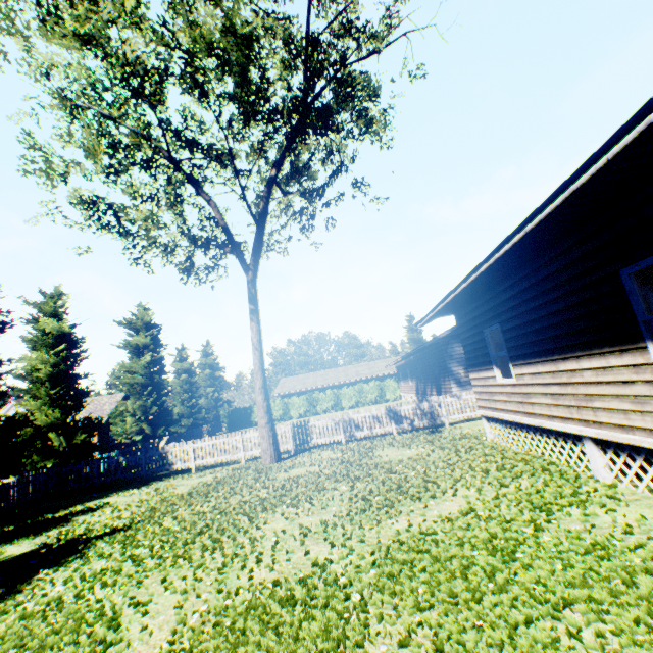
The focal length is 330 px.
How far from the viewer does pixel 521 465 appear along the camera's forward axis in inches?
299

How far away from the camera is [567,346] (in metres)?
6.24

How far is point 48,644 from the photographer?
4148mm

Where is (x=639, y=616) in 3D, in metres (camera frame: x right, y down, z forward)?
(2.79, 2.59, 2.92)

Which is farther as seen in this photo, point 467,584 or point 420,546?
point 420,546

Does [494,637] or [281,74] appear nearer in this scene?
[494,637]

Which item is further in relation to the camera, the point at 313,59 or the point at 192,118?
the point at 192,118

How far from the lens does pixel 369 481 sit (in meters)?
8.78

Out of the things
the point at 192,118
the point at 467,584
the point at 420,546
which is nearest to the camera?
the point at 467,584

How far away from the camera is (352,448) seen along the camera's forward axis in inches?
557

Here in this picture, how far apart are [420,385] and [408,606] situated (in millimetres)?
24987

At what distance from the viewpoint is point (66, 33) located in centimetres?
861

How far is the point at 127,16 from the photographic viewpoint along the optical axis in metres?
11.4

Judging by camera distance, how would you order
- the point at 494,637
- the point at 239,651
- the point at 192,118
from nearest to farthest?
the point at 494,637, the point at 239,651, the point at 192,118

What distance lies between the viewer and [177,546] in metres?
6.58

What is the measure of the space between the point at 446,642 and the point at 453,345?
59.4 ft

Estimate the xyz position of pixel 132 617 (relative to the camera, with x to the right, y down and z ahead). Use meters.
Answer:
(-2.67, 4.01, 4.49)

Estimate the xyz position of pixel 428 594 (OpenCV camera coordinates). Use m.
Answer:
(1.17, 3.09, 3.76)

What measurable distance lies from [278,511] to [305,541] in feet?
6.54

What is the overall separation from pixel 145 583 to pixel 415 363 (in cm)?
2505

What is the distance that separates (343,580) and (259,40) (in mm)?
14823

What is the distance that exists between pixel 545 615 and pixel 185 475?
15992 mm

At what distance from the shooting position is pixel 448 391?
20.2m
